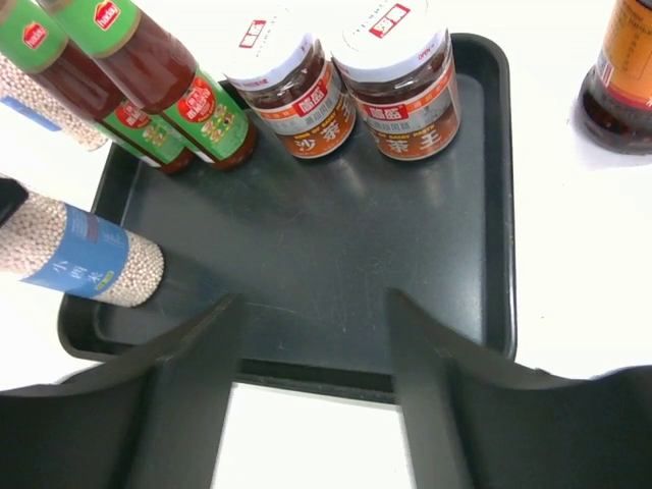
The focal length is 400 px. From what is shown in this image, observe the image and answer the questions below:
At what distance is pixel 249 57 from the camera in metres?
0.230

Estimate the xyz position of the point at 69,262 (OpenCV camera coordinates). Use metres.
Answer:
(-0.166, 0.009, 0.256)

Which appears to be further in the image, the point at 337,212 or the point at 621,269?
the point at 337,212

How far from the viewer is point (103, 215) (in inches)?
14.06

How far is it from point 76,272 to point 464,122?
279 mm

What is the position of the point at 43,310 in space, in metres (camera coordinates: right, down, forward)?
(-0.267, 0.058, 0.371)

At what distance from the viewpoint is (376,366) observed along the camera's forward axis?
240mm

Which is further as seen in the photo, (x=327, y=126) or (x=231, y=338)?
(x=327, y=126)

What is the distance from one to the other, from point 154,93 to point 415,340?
236 millimetres

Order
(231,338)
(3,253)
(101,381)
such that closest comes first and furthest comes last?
(101,381)
(231,338)
(3,253)

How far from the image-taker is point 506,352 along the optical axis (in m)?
0.197

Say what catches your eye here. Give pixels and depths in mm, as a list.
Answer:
- black tray [336, 234]: 280 mm

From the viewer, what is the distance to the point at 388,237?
0.265 metres

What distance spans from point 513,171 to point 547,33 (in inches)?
4.21

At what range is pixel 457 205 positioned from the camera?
254 millimetres

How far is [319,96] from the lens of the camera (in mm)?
252

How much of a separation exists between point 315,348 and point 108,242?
0.163 m

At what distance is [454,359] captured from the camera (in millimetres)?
82
